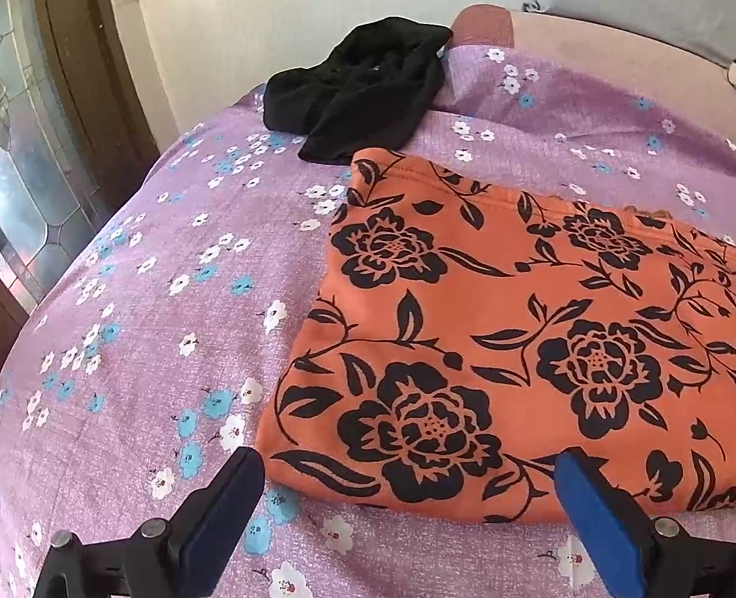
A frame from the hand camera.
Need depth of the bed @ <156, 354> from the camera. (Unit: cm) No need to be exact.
26 centimetres
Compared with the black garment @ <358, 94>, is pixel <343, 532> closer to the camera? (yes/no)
yes
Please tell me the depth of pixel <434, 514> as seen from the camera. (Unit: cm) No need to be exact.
14 centimetres
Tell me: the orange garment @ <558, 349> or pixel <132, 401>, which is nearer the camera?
the orange garment @ <558, 349>
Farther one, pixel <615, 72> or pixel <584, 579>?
pixel <615, 72>
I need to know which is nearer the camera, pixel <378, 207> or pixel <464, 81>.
pixel <378, 207>
